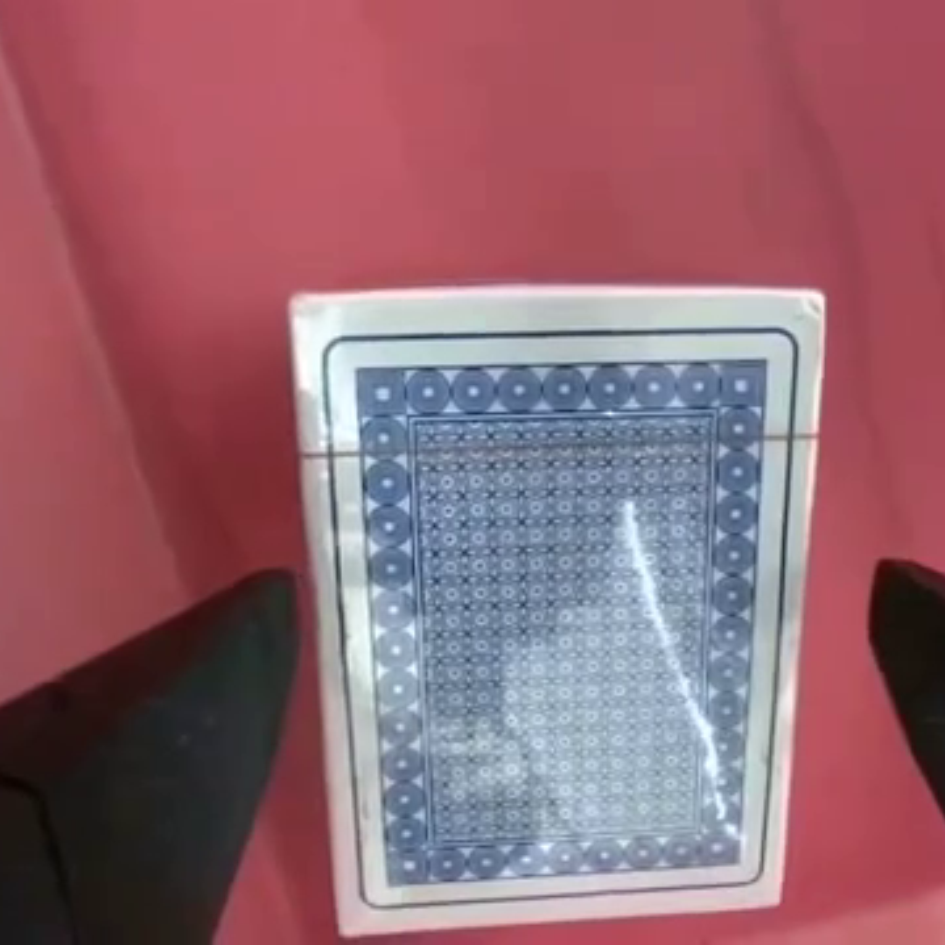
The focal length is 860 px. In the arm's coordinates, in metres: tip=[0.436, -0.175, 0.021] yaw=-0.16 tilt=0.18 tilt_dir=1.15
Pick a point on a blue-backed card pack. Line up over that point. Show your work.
Blue-backed card pack: pixel (555, 602)
Spot straight below the gripper: (604, 605)
Error right in the image ~ -0.007 m
Error up in the image ~ 0.001 m
Image right, in the arm's axes = (cos(yaw), sin(yaw)) = (cos(-0.16), sin(-0.16)) = (0.987, -0.159)
Image up, in the arm's axes = (-sin(yaw), cos(yaw)) = (0.159, 0.987)
Move = error right * image right + error up * image up = -0.007 * (0.987, -0.159) + 0.001 * (0.159, 0.987) = (-0.007, 0.002) m
Target = tip + move = (0.436, -0.175) + (-0.007, 0.002) = (0.429, -0.173) m
Length of the move = sqrt((-0.007)**2 + 0.002**2) = 0.007 m
Already lined up (within 0.02 m)? 0.007 < 0.02, so yes
